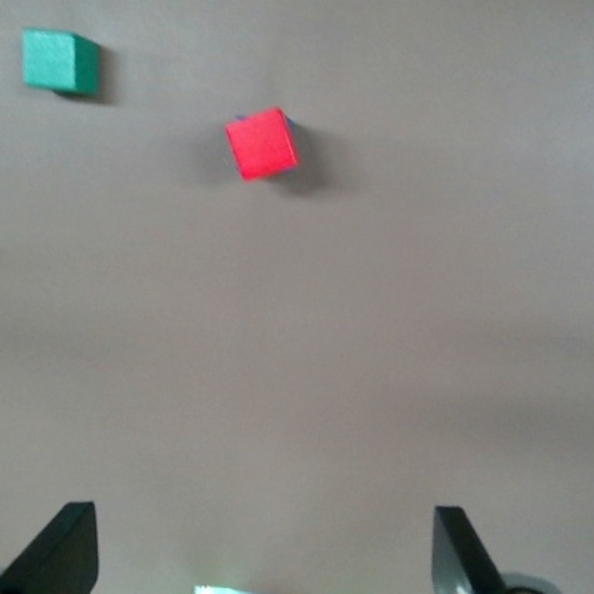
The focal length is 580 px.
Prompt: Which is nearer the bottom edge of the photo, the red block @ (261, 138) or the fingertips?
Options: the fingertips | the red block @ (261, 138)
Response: the fingertips

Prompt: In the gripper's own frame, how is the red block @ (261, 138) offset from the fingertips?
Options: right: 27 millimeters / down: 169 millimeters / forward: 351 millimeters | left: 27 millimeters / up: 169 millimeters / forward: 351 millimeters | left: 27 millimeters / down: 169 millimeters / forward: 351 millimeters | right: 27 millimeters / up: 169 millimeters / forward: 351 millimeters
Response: left: 27 millimeters / up: 169 millimeters / forward: 351 millimeters

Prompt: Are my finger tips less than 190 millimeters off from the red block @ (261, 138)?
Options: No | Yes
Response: No

